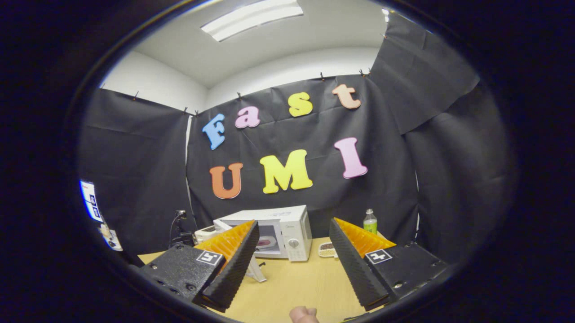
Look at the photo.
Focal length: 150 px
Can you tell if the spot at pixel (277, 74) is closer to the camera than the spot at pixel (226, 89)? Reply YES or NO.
YES
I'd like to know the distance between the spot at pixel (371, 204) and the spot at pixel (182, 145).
1609 mm
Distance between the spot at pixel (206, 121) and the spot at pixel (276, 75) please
955 mm
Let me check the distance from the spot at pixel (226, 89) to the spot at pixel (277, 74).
749 mm
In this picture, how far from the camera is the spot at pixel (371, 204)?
764 mm
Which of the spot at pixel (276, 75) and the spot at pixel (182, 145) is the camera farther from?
the spot at pixel (276, 75)
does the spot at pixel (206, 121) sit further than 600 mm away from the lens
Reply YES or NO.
YES
